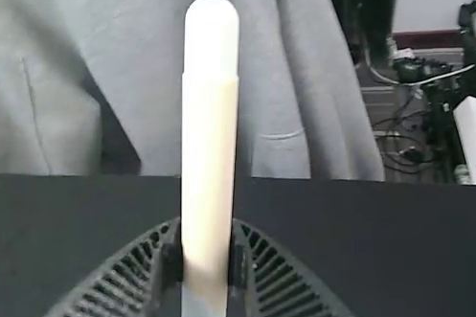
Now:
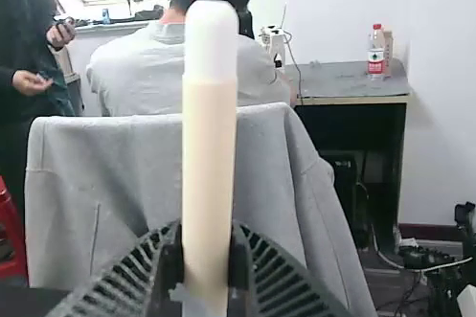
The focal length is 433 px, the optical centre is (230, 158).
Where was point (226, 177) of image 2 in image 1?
moved
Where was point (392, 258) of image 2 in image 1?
[385, 73]
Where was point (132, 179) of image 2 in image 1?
[58, 18]
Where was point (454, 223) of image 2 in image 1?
[457, 27]
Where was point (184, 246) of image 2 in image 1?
moved
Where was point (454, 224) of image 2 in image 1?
[456, 28]
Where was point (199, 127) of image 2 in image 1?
moved
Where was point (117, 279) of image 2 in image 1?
on the gripper
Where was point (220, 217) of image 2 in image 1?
moved
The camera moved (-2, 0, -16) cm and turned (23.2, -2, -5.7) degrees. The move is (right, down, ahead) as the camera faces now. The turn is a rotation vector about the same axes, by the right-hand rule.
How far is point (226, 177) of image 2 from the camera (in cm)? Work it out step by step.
In image 1: it moved, so can't triangulate
Estimated depth ≈ 11.9 cm
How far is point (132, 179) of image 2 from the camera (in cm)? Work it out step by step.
In image 1: (58, 18)
Lens distortion: small
Corrected for the turn = (58, 18) rotated by (-23.2, 2, 5.7) degrees = (89, 184)
Shift in x = 89 - 132 = -43 px
Pixels from centre = 89 - 230 = -141 px
Depth = (focal length · move right - pixels from centre · move ahead) / shift = (433 · (-2) - (-141) · (-16)) / (-43) = (-866 - 2256) / (-43) = -3122 / (-43) = 72.6 cm
